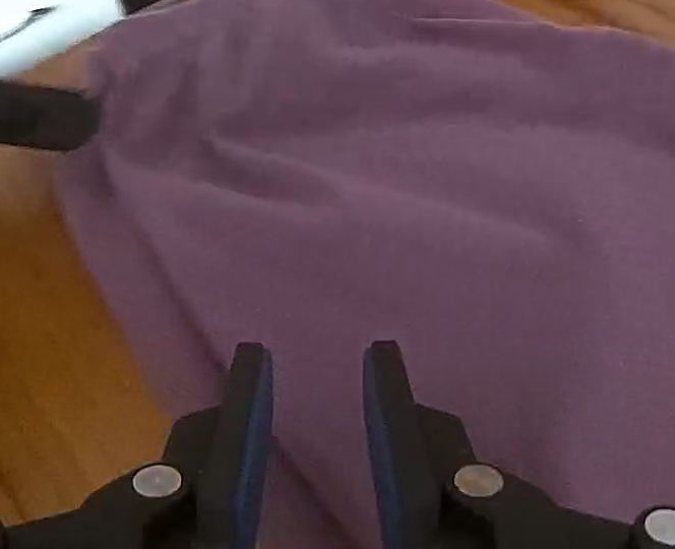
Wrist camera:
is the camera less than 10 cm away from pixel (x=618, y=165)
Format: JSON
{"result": false}
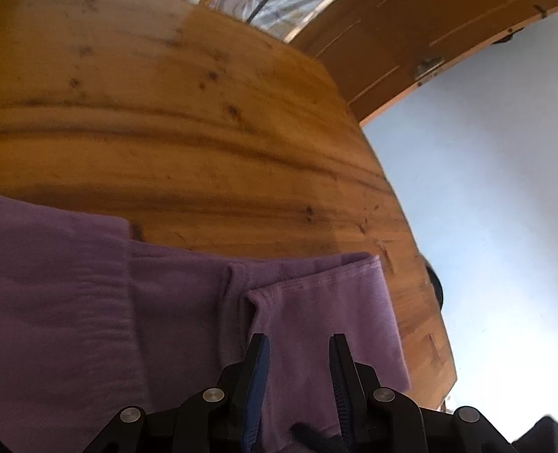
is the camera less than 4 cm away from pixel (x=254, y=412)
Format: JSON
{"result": false}
